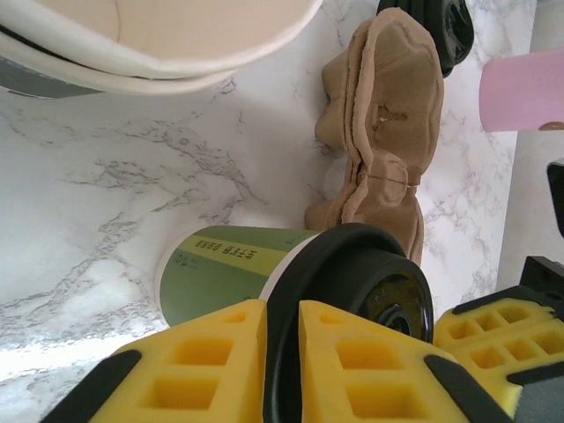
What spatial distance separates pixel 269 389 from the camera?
9.3 cm

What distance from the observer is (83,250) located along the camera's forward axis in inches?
6.34

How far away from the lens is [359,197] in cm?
21.5

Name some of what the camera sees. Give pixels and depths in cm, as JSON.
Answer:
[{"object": "pale-green label", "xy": [232, 255], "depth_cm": 14.4}]

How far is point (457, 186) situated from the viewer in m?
0.47

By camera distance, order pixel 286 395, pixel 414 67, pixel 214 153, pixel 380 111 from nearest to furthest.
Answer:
pixel 286 395, pixel 214 153, pixel 414 67, pixel 380 111

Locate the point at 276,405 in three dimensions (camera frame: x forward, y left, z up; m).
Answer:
(0.094, 0.001, -0.054)

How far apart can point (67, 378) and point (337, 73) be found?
23.9 centimetres

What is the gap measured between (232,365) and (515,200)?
0.78 m

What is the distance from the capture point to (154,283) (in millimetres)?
186

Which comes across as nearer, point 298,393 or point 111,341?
point 298,393

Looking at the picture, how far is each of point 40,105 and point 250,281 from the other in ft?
0.38

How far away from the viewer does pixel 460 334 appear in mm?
156

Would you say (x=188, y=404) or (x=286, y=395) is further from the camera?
(x=286, y=395)

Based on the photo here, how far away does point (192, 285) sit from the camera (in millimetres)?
156

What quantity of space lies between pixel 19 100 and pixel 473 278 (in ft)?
1.99

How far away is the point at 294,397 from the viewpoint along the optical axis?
0.317 feet

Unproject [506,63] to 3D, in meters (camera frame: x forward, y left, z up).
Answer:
(0.472, -0.312, 0.202)
